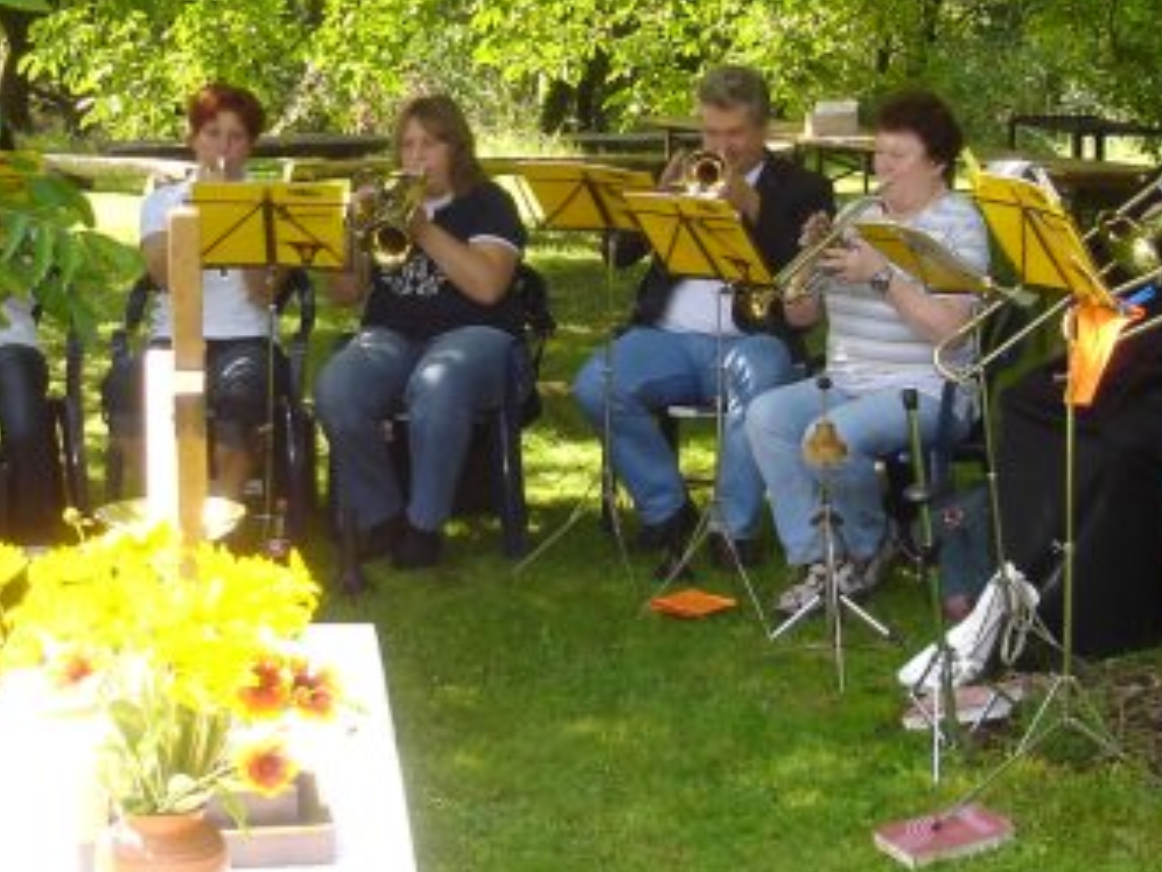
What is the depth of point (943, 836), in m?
5.977
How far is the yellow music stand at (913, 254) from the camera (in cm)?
734.8
